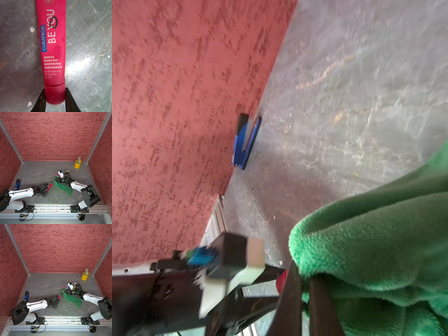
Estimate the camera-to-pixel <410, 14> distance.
22.0 cm
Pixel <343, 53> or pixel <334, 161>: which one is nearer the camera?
pixel <334, 161>
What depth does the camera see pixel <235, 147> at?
56.9 cm
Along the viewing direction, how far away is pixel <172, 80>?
58.6 cm
